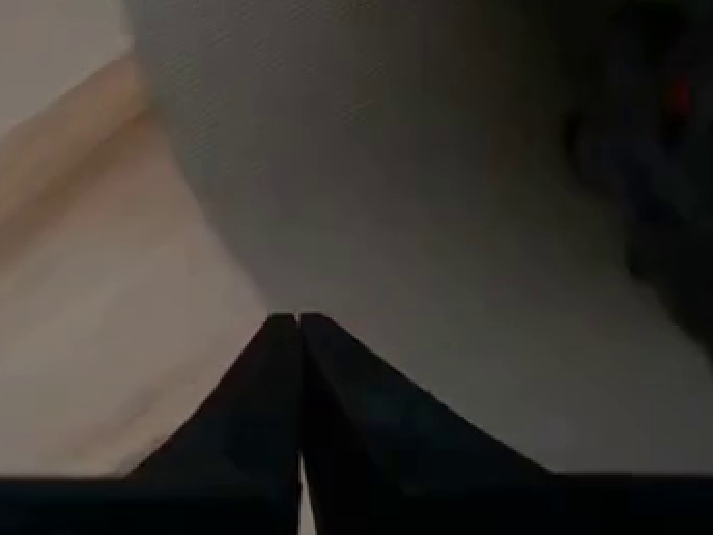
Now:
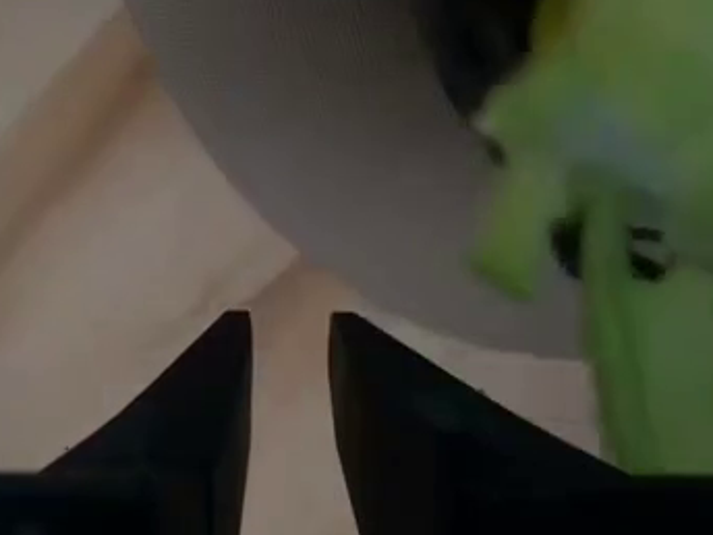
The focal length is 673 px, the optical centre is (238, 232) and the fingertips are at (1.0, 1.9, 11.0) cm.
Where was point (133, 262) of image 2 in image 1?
[60, 355]
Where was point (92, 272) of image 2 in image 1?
[10, 359]
